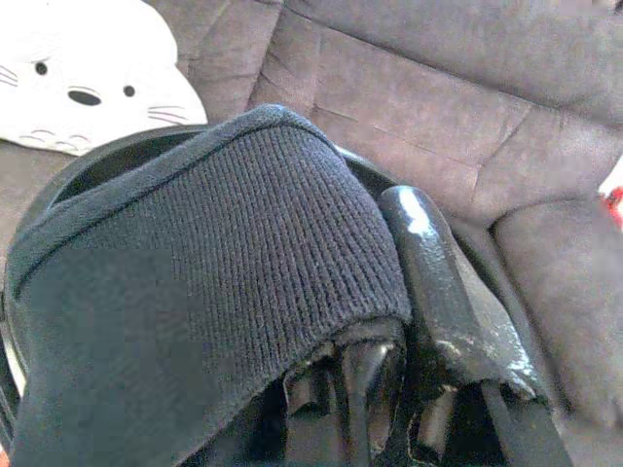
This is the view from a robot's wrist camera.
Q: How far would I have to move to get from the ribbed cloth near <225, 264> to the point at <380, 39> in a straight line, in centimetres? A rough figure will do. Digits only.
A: 92
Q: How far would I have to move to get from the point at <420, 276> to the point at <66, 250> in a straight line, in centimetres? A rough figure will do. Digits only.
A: 8
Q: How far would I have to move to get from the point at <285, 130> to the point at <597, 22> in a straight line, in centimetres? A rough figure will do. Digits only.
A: 107
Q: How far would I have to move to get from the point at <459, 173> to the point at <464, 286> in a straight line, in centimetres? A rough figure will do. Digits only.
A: 93
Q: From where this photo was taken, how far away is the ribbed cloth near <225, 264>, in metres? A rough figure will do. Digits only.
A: 0.08
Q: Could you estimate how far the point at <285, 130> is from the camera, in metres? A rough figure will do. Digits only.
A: 0.08
